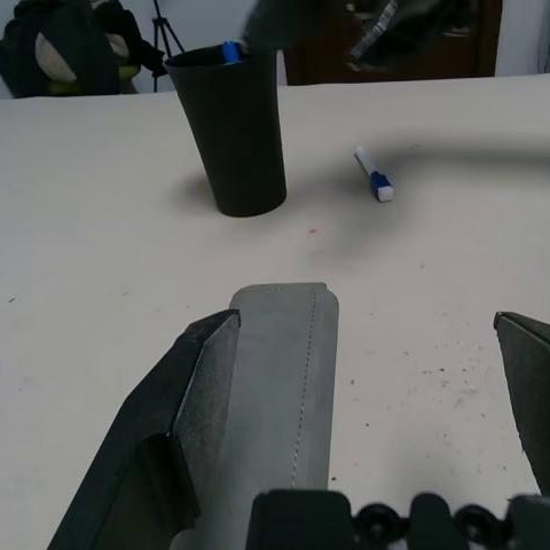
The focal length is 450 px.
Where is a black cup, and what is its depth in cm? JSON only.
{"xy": [233, 127], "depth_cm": 32.6}
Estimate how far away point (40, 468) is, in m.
0.194
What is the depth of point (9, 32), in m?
1.388
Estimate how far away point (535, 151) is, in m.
0.420
